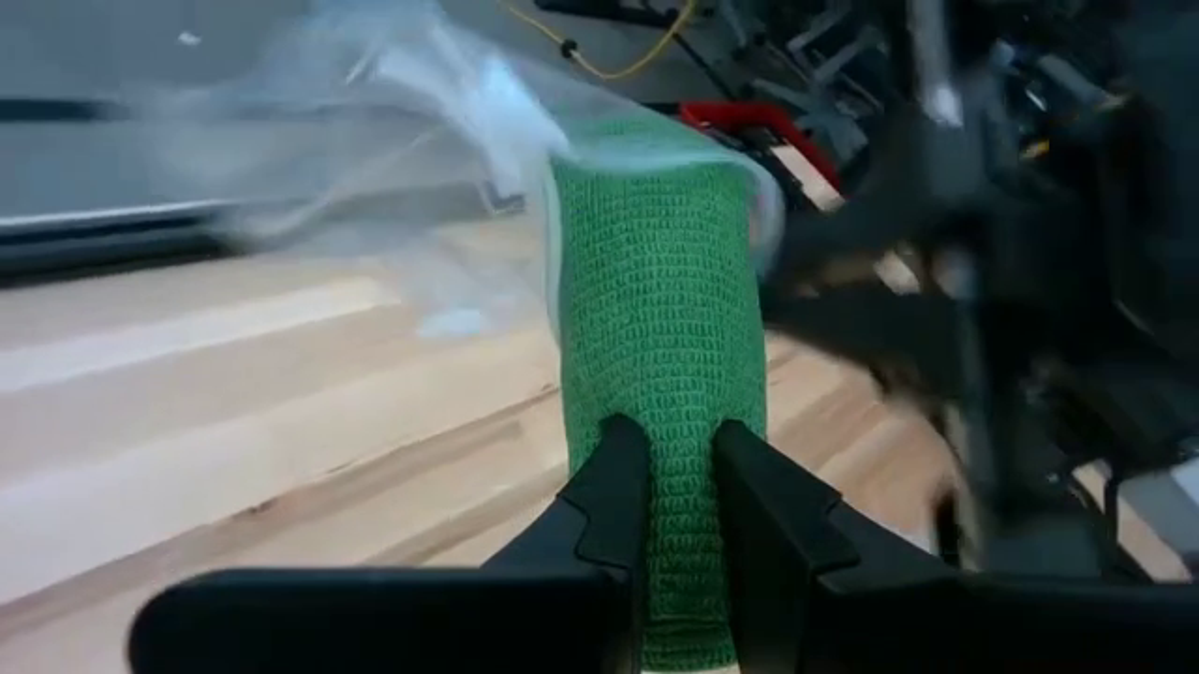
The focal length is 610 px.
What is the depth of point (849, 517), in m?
0.067
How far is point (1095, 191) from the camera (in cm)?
13.2
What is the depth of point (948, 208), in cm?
13.6
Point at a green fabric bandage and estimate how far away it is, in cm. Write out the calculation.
Pixel: (660, 319)
Edges: (566, 419), (764, 412)
Span in the image = √((764 − 566)² + (419 − 412)²) = 198 px
Physical span ≈ 3.6 cm
Distance from the camera = focal length × physical span ÷ span in the image = 610 × 3.6 ÷ 198 = 11.1 cm
